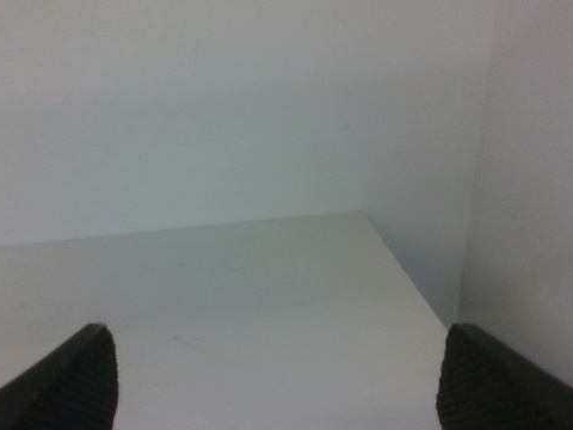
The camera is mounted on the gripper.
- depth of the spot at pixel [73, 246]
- 63.2 centimetres.
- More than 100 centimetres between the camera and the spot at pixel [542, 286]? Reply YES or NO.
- NO.
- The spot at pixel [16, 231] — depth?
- 64.2 centimetres.
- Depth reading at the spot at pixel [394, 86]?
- 64.6 centimetres.
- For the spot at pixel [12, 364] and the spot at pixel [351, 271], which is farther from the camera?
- The spot at pixel [351, 271].
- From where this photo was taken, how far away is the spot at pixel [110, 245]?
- 63.3 centimetres.
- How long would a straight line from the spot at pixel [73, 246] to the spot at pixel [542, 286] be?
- 52.7 centimetres.
